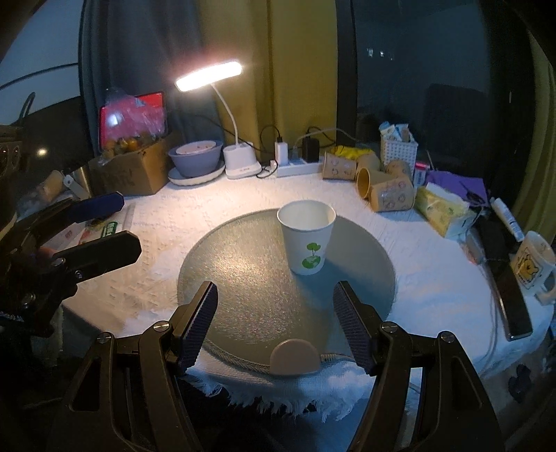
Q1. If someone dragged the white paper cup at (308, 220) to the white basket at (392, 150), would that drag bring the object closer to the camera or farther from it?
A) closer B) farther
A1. B

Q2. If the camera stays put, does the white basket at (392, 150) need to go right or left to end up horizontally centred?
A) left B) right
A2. A

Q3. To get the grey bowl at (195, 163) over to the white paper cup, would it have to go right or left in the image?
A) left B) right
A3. B

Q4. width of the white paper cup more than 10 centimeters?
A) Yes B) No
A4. B

